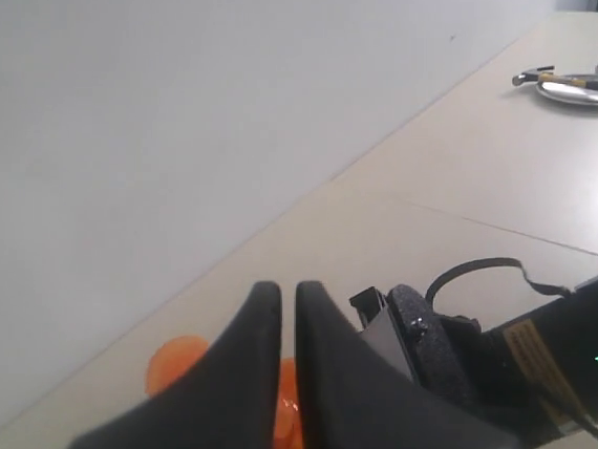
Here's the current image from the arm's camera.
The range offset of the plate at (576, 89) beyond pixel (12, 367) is 43 centimetres.
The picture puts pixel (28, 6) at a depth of 40 centimetres.
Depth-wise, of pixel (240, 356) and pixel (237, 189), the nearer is pixel (240, 356).
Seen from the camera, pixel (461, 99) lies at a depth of 102 centimetres.
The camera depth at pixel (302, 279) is 64 centimetres.
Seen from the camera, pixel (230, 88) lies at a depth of 60 centimetres.
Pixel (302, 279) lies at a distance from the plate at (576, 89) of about 65 centimetres.
